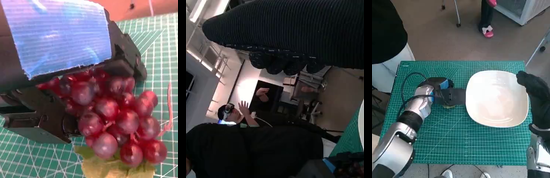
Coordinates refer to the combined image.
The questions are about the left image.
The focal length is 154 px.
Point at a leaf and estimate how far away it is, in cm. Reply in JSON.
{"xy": [116, 175], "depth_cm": 12.0}
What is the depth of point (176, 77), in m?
0.172
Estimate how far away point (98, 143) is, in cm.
10.5
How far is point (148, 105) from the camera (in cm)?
11.9
